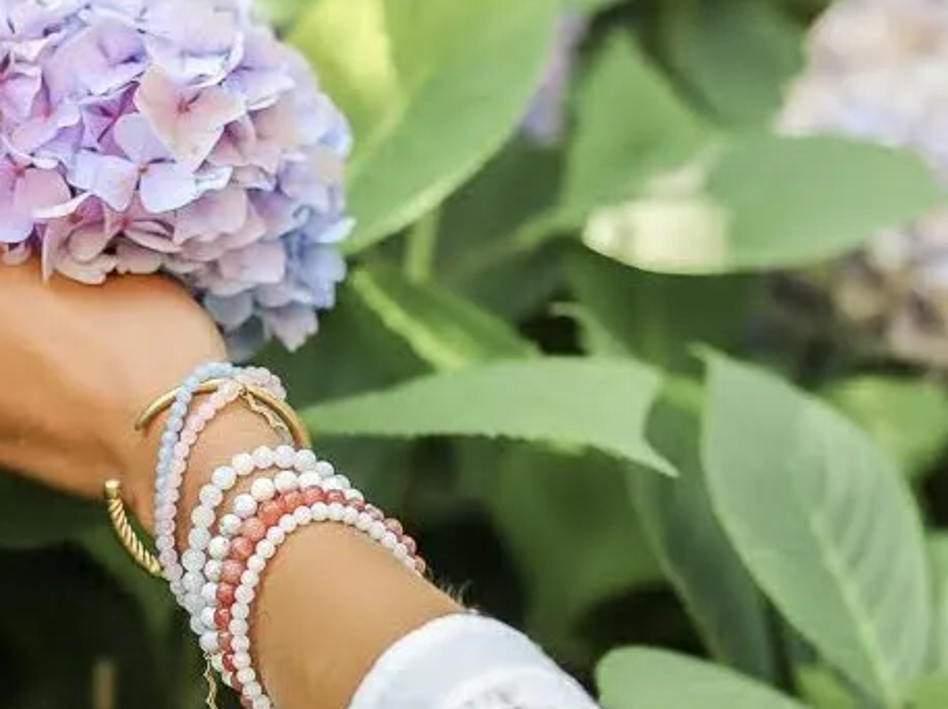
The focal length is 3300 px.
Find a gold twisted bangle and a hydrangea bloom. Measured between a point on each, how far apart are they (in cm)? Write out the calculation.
Gold twisted bangle: at (160, 407), depth ≈ 79.4 cm
Hydrangea bloom: at (73, 112), depth ≈ 81.3 cm
Offset across the image ≈ 7.6 cm
Depth offset = 81.3 - 79.4 = 1.9 cm
Straight-line distance = sqrt(offset across the image^2 + depth offset^2) = sqrt(7.6^2 + 1.9^2) = 7.8 cm
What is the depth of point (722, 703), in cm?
88.0
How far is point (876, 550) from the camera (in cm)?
97.0
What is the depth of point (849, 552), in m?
0.968
